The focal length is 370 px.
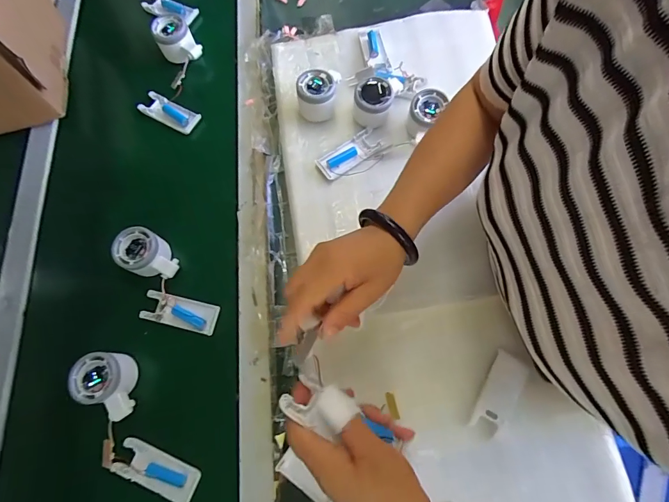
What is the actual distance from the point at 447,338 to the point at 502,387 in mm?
84

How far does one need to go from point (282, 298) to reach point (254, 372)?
4.08 inches

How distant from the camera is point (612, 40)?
0.201 m

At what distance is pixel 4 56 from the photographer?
19.58 inches

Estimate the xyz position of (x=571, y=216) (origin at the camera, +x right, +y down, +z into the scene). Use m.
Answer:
(0.158, -0.023, 0.245)

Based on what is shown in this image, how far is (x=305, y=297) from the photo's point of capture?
0.290m

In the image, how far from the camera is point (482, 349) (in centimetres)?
46.9

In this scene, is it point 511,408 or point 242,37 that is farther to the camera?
point 242,37

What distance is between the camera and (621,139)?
209 millimetres

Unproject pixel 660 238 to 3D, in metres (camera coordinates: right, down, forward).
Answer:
(0.170, -0.007, 0.191)

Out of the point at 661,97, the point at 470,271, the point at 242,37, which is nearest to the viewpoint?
the point at 661,97

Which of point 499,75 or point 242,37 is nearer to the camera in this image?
point 499,75

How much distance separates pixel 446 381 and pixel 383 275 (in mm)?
230

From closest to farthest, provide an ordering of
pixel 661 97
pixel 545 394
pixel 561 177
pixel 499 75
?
pixel 661 97
pixel 561 177
pixel 499 75
pixel 545 394

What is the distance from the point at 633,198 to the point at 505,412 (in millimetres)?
317

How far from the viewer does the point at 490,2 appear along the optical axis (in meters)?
1.425

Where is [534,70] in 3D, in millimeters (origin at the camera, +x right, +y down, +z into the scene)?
(138, -124, 252)

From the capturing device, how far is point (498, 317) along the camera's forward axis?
479 mm

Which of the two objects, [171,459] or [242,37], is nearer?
[171,459]

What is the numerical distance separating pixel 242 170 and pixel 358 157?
0.591 feet

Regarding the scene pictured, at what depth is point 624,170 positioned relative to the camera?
20.9cm

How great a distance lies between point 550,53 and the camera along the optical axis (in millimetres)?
232

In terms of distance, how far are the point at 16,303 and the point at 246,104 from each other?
456mm
